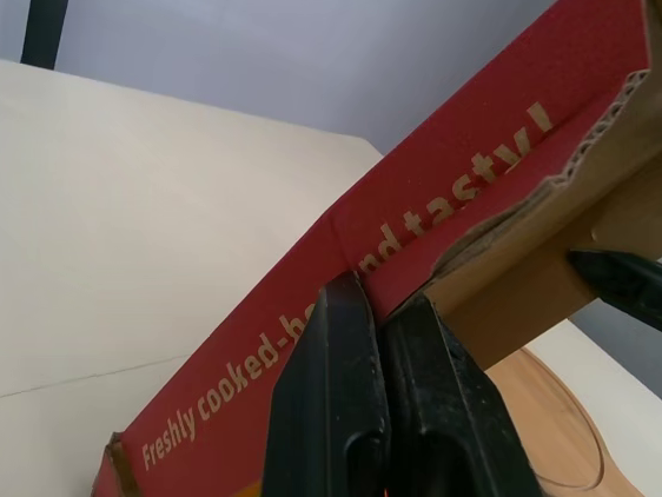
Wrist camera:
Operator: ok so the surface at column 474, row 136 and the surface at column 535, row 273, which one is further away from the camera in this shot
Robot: The surface at column 535, row 273
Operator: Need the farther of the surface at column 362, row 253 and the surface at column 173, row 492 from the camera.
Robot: The surface at column 173, row 492
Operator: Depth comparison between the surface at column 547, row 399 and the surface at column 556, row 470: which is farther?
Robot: The surface at column 547, row 399
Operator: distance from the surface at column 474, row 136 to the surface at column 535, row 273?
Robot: Approximately 18.8 cm
